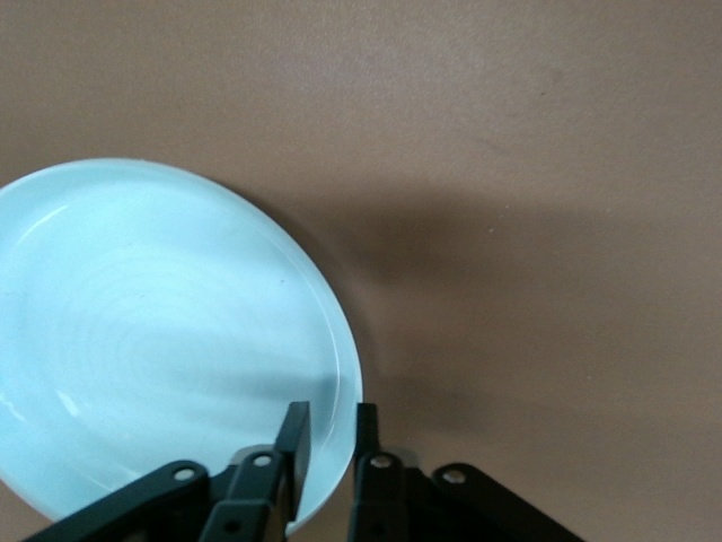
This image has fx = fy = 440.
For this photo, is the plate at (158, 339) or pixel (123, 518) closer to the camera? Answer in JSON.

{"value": "pixel (123, 518)"}

